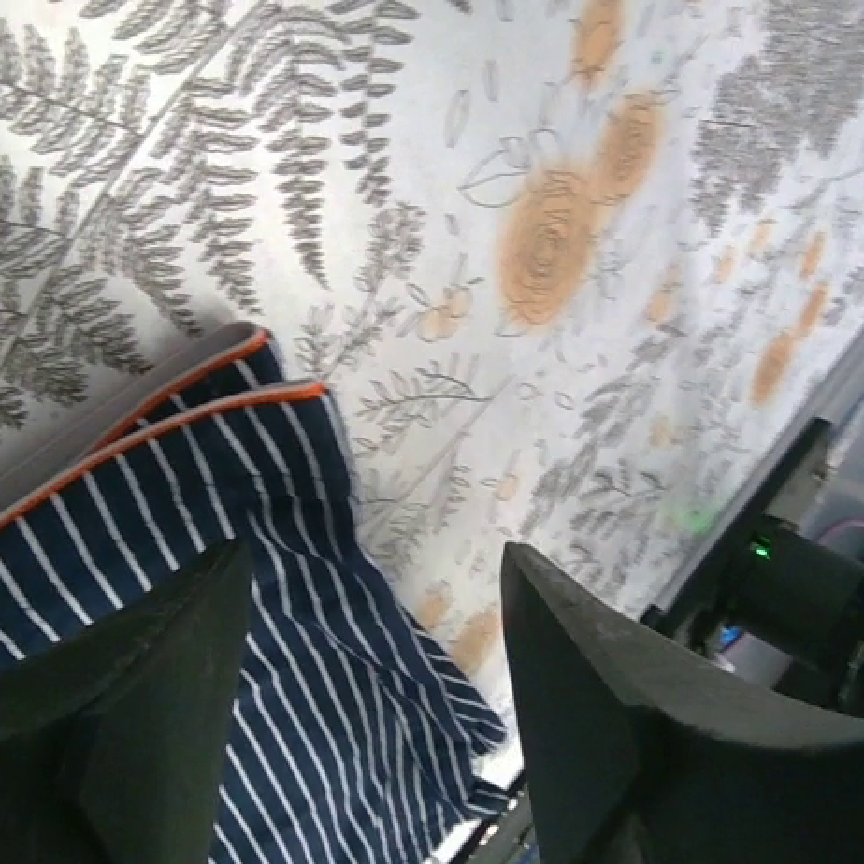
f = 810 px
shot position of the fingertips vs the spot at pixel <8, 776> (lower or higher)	higher
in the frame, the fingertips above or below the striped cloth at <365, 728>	above
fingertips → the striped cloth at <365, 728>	113 millimeters
